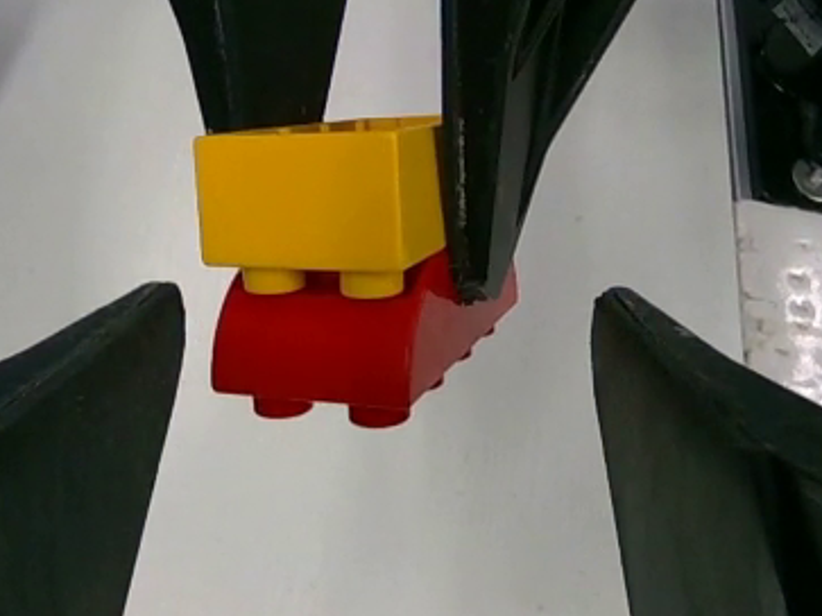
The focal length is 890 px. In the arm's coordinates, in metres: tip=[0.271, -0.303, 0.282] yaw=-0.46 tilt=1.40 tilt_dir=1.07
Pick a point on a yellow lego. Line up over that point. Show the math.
Yellow lego: at (327, 195)
Going straight down, the gripper lands at: (379, 304)
Gap right in the picture ≈ -0.013 m
Gap up in the picture ≈ 0.001 m
Picture right, in the arm's axes = (cos(yaw), sin(yaw)) = (cos(-0.46), sin(-0.46)) = (0.896, -0.444)
Picture up, in the arm's axes = (-sin(yaw), cos(yaw)) = (0.444, 0.896)
Move = gap right × picture right + gap up × picture up = -0.013 × (0.896, -0.444) + 0.001 × (0.444, 0.896) = (-0.011, 0.007) m
Target = tip + move = (0.271, -0.303) + (-0.011, 0.007) = (0.260, -0.296) m
Distance to move = √((-0.011)² + 0.007²) = 0.013 m
Lined up before moving (within 0.02 m)? 0.013 < 0.02, so yes
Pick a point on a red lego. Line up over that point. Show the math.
Red lego: at (309, 347)
Going straight down, the gripper lands at: (379, 304)
Gap right in the picture ≈ -0.013 m
Gap up in the picture ≈ -0.015 m
Picture right, in the arm's axes = (cos(yaw), sin(yaw)) = (cos(-0.46), sin(-0.46)) = (0.896, -0.444)
Picture up, in the arm's axes = (-sin(yaw), cos(yaw)) = (0.444, 0.896)
Move = gap right × picture right + gap up × picture up = -0.013 × (0.896, -0.444) + (-0.015) × (0.444, 0.896) = (-0.018, -0.008) m
Target = tip + move = (0.271, -0.303) + (-0.018, -0.008) = (0.253, -0.311) m
Distance to move = √((-0.018)² + (-0.008)²) = 0.01970 m
Lined up before moving (within 0.02 m)? 0.01970 < 0.02, so yes
